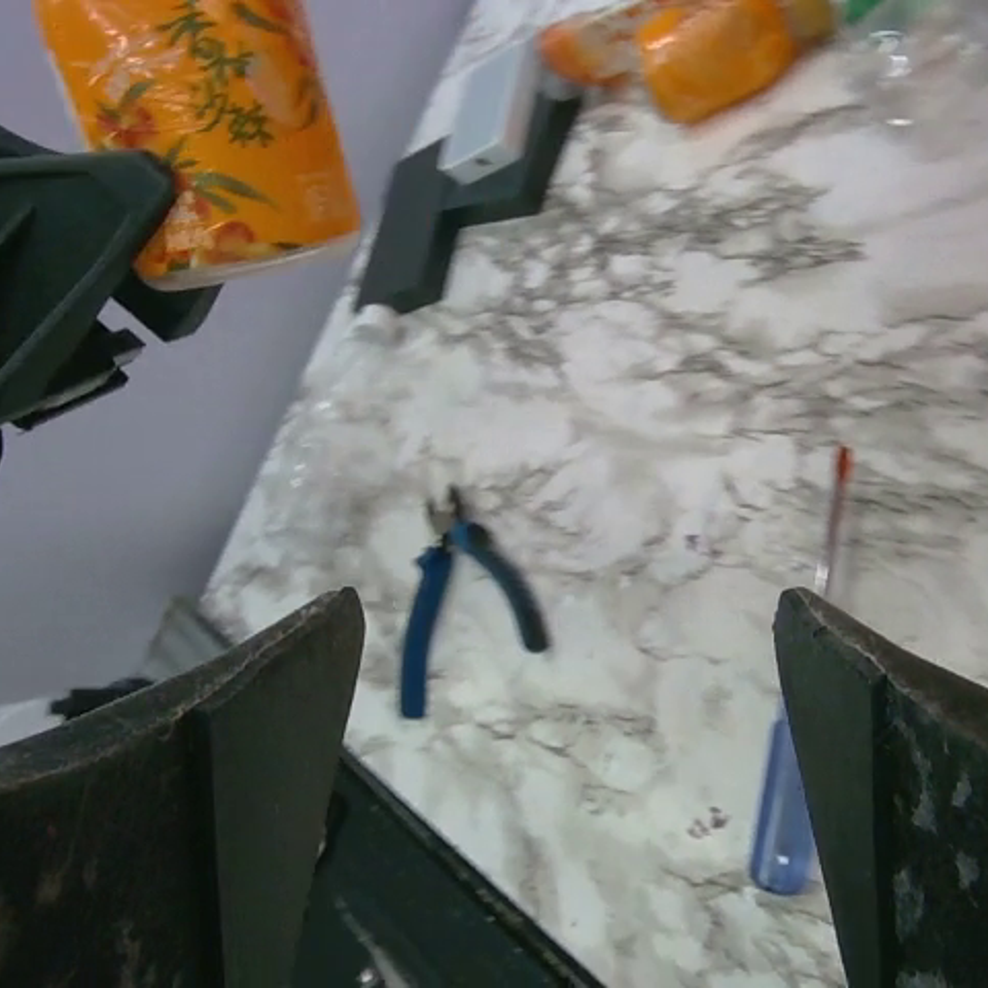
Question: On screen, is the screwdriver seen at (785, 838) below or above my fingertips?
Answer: Below.

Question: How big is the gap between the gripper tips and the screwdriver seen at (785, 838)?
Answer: 22.6 cm.

